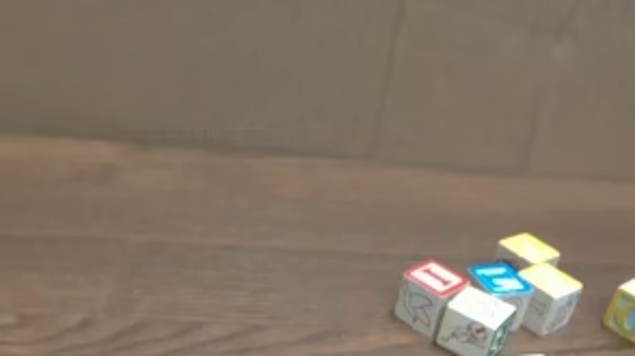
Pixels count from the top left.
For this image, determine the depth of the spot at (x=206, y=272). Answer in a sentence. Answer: It's 17 in away.
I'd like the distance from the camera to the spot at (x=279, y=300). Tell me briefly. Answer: Roughly 17 in.
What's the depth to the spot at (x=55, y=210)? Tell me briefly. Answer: 19 in from the camera.
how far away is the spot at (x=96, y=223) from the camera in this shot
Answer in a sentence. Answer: The camera is 19 in from the spot at (x=96, y=223).
